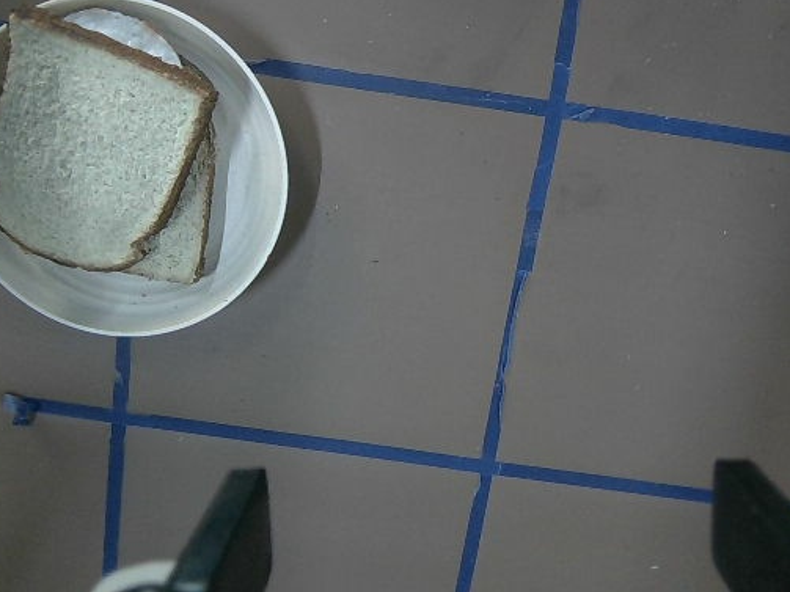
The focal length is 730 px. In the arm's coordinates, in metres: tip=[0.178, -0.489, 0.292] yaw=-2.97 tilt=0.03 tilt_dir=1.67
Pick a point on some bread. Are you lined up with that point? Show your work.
Bread: at (99, 123)
Where the gripper would land: (453, 241)
Offset right in the image ~ -0.190 m
Offset up in the image ~ 0.078 m
Image right, in the arm's axes = (cos(yaw), sin(yaw)) = (cos(-2.97), sin(-2.97)) = (-0.985, -0.171)
Image up, in the arm's axes = (-sin(yaw), cos(yaw)) = (0.171, -0.985)
Move = offset right * image right + offset up * image up = -0.190 * (-0.985, -0.171) + 0.078 * (0.171, -0.985) = (0.200, -0.044) m
Goal = tip + move = (0.178, -0.489) + (0.200, -0.044) = (0.378, -0.533) m
Length of the move = sqrt(0.200**2 + (-0.044)**2) = 0.205 m
Lined up (within 0.02 m)? 0.205 >= 0.02, so no
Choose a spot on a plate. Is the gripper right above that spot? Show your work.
Plate: at (117, 303)
Where the gripper would land: (453, 241)
Offset right in the image ~ -0.209 m
Offset up in the image ~ -0.034 m
Image right, in the arm's axes = (cos(yaw), sin(yaw)) = (cos(-2.97), sin(-2.97)) = (-0.985, -0.171)
Image up, in the arm's axes = (-sin(yaw), cos(yaw)) = (0.171, -0.985)
Move = offset right * image right + offset up * image up = -0.209 * (-0.985, -0.171) + (-0.034) * (0.171, -0.985) = (0.200, 0.069) m
Goal = tip + move = (0.178, -0.489) + (0.200, 0.069) = (0.378, -0.420) m
Length of the move = sqrt(0.200**2 + 0.069**2) = 0.212 m
Lined up (within 0.02 m)? 0.212 >= 0.02, so no
